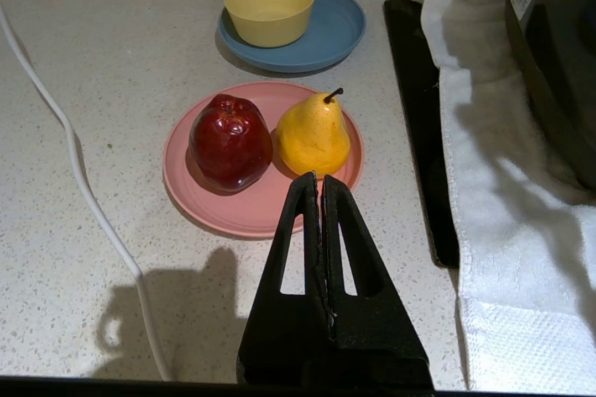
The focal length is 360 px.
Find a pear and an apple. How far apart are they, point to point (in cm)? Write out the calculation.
Pear: pixel (312, 132), depth ≈ 32.0 cm
Apple: pixel (230, 139), depth ≈ 30.3 cm
Difference in the image plane ≈ 7.0 cm
Depth difference = 32.0 - 30.3 = 1.7 cm
Straight-line distance = √(difference in the image plane² + depth difference²) = √(7.0² + 1.7²) = 7.2 cm
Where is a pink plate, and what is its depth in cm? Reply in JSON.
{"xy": [242, 213], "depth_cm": 35.2}
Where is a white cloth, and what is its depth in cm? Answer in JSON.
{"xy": [545, 234], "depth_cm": 33.0}
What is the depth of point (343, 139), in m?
0.336
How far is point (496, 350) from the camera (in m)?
0.284
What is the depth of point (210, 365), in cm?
28.4
